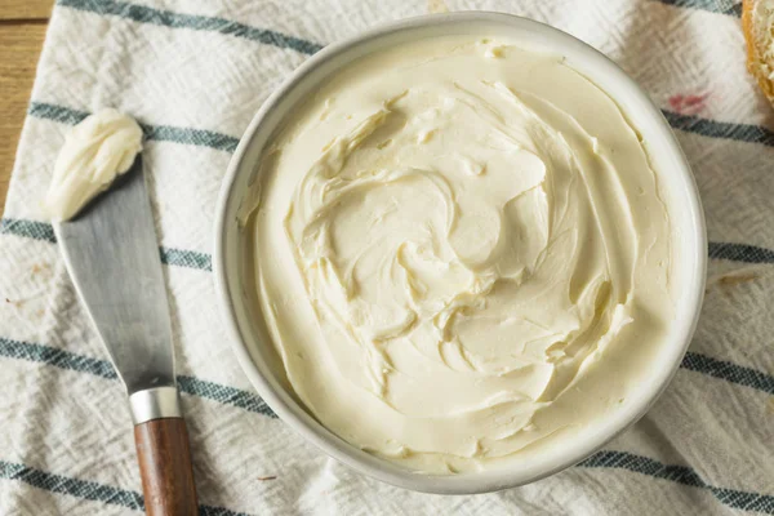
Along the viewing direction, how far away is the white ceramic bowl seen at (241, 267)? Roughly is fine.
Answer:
34 centimeters
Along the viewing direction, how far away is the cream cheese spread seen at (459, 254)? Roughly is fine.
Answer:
32 centimeters
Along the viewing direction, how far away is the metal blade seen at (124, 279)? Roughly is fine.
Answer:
38 centimeters
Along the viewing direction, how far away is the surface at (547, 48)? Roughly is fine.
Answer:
34 centimeters
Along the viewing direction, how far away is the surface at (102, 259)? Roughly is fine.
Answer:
38 centimeters
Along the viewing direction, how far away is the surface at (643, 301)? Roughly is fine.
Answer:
32 centimeters
